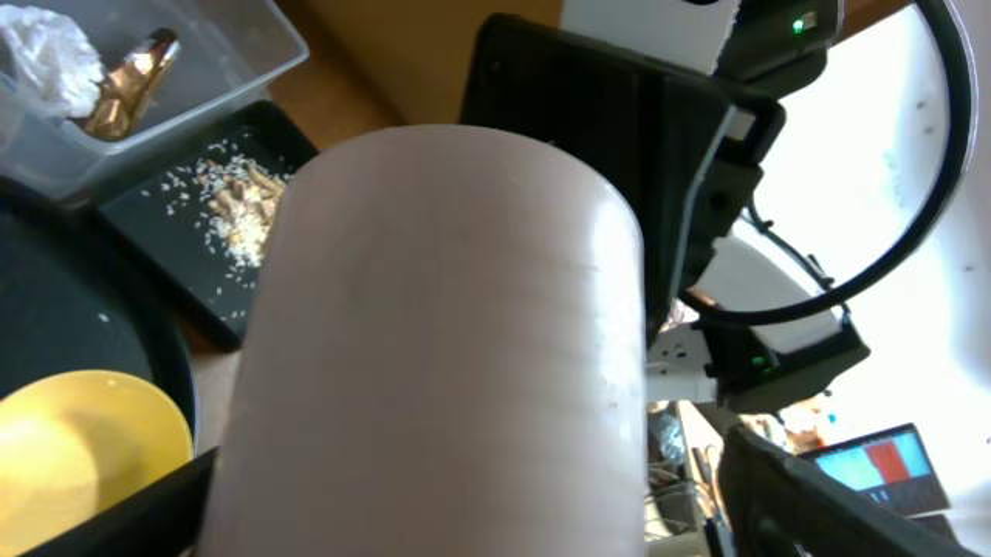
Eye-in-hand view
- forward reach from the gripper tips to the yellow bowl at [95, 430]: 20 cm
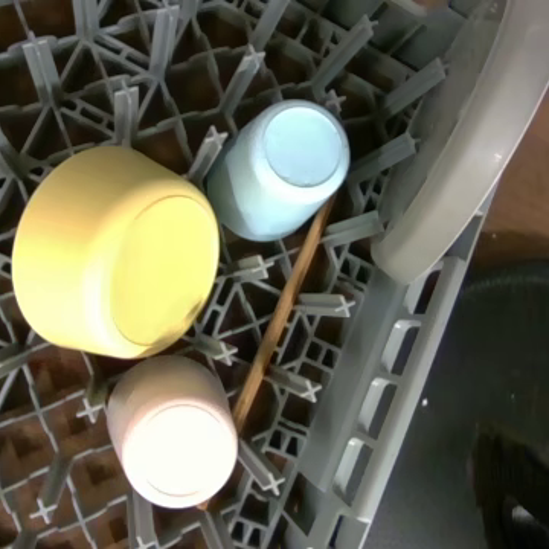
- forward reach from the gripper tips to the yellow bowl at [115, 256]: 14 cm
